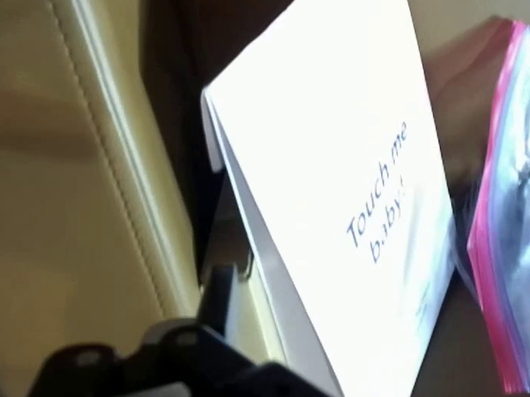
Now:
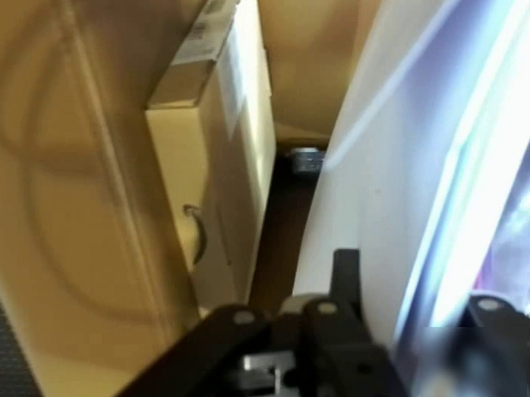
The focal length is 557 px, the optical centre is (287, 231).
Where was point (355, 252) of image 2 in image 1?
moved
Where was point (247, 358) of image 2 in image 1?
on the gripper
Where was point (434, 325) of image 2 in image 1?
moved
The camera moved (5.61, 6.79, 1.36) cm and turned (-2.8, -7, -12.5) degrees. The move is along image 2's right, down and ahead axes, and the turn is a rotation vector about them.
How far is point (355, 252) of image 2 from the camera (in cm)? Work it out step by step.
Match in image 1: it moved, so can't triangulate
Estimated depth ≈ 15.9 cm
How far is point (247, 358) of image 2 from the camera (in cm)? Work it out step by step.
Match in image 1: it moves with the camera, so can't triangulate
Estimated depth ≈ 11.2 cm
